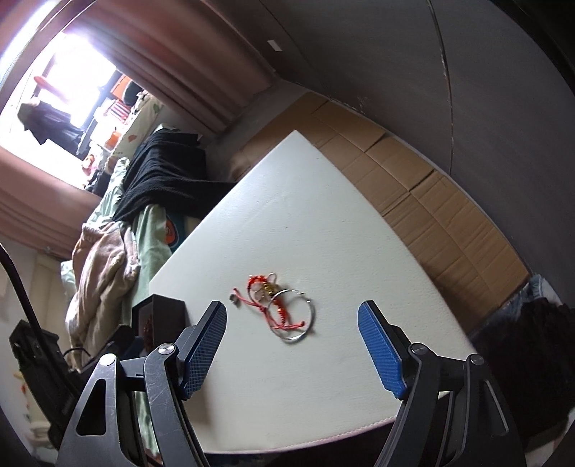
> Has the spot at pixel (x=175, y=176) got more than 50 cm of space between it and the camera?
Yes
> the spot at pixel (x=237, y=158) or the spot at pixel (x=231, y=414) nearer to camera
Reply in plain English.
It looks like the spot at pixel (x=231, y=414) is nearer.
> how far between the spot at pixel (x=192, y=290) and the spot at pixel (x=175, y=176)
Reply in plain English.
68.6 cm or so.
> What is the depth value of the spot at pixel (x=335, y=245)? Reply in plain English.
Close to 20.9 cm.
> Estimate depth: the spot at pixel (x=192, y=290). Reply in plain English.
The camera is 31.9 cm from the spot at pixel (x=192, y=290).
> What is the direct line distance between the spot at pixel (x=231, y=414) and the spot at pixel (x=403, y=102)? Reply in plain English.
It comes to 78.9 cm.
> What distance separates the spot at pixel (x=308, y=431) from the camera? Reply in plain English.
Somewhere near 15.6 cm.
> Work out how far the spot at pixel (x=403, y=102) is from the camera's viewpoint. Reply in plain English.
48.1 cm from the camera.
